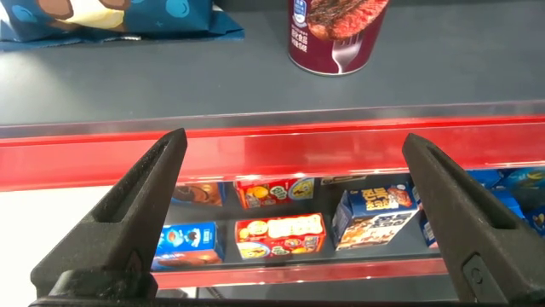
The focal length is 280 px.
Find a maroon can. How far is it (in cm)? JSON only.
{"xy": [334, 25], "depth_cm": 18.2}
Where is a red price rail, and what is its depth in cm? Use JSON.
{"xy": [352, 147], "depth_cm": 19.9}
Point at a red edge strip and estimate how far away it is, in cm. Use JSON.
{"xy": [332, 272], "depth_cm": 49.8}
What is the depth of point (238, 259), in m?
0.495
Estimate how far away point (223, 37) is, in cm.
24.0
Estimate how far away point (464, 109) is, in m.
0.192
